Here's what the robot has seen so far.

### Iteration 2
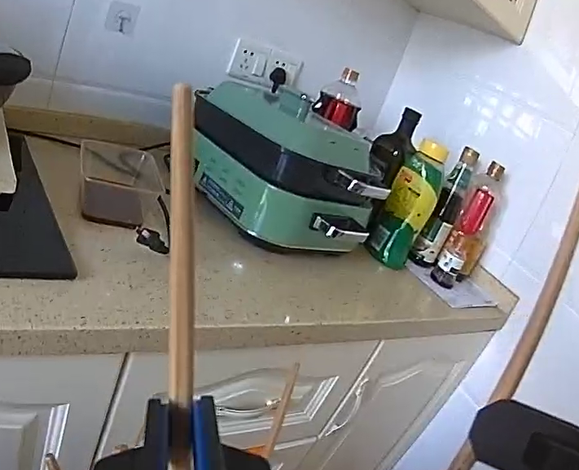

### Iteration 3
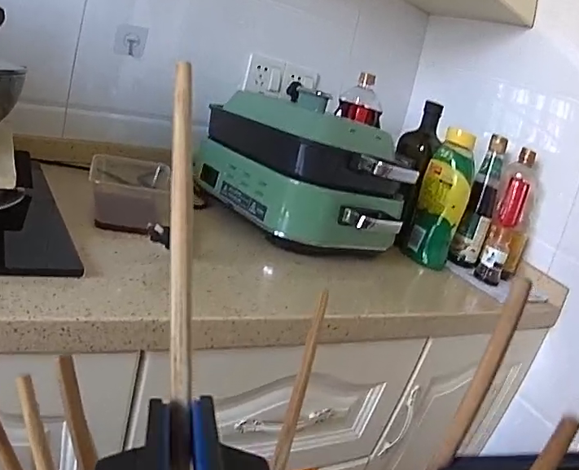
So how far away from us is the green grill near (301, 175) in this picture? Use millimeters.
658 millimetres
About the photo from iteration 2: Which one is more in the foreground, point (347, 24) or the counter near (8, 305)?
The counter near (8, 305)
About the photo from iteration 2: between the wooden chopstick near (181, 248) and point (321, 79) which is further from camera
Point (321, 79)
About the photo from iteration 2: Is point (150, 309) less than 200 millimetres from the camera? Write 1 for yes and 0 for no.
0
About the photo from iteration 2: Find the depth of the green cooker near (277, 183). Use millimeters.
698 millimetres
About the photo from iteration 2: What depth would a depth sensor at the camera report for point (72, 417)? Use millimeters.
485 millimetres
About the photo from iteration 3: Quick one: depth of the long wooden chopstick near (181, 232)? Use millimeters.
130 millimetres
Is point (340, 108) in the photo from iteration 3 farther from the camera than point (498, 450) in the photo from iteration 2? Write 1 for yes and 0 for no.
1
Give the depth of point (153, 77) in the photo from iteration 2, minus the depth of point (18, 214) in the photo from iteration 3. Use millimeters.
404 millimetres
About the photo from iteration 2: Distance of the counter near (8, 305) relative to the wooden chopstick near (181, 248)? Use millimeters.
353 millimetres
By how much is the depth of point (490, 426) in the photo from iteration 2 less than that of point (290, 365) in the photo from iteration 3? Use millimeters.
415 millimetres
